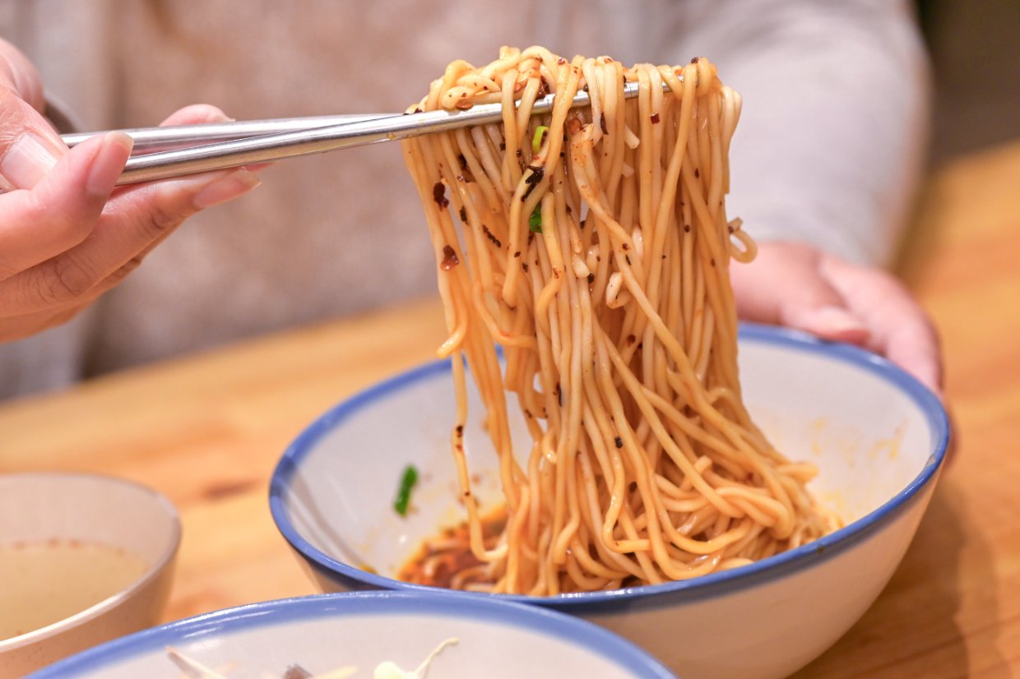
Q: Estimate the camera's range to the chopsticks at <294, 136>.
A: 39.7 centimeters
